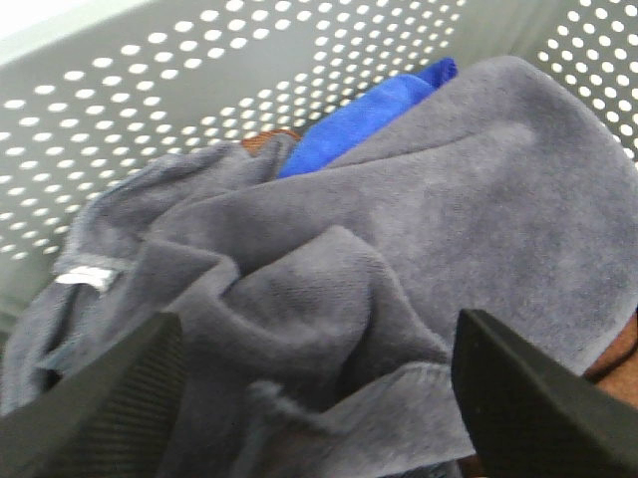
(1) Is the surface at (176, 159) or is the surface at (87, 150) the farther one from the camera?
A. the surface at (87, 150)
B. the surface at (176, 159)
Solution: B. the surface at (176, 159)
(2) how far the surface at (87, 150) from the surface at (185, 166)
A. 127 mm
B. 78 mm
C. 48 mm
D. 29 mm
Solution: C. 48 mm
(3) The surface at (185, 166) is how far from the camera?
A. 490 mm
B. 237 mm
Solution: B. 237 mm
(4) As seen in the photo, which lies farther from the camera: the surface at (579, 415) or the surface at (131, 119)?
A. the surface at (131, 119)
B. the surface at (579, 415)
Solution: A. the surface at (131, 119)
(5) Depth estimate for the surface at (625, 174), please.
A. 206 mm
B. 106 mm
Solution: A. 206 mm
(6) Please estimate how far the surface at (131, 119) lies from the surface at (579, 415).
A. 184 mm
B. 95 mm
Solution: A. 184 mm
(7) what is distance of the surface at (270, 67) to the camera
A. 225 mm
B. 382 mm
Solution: A. 225 mm
